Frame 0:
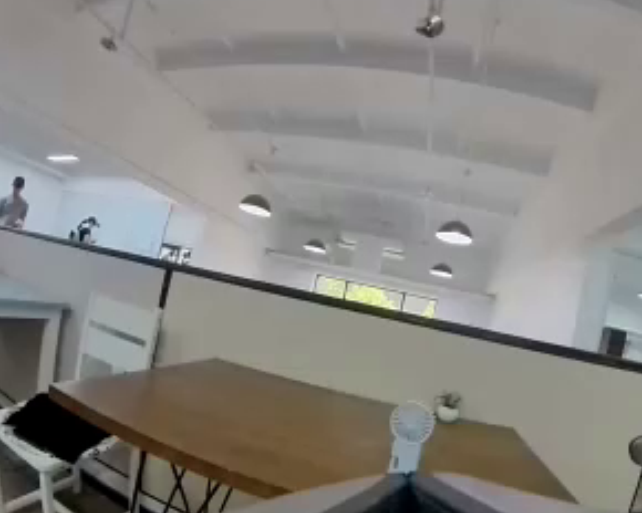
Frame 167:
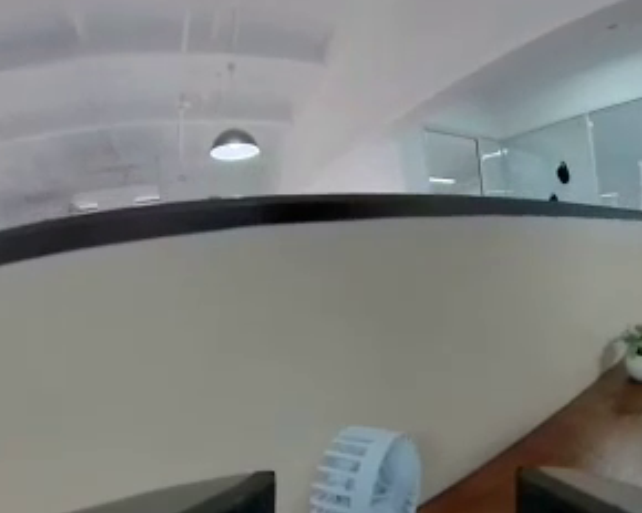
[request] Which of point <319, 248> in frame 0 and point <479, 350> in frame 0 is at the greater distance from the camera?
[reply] Point <319, 248> in frame 0
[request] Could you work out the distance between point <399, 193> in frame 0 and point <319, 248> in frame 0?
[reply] 1.80 m
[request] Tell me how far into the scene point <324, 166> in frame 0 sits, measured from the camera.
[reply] 5.70 m
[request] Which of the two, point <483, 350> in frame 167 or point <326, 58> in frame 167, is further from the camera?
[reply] Point <326, 58> in frame 167
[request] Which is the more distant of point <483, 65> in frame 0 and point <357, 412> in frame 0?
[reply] Point <483, 65> in frame 0
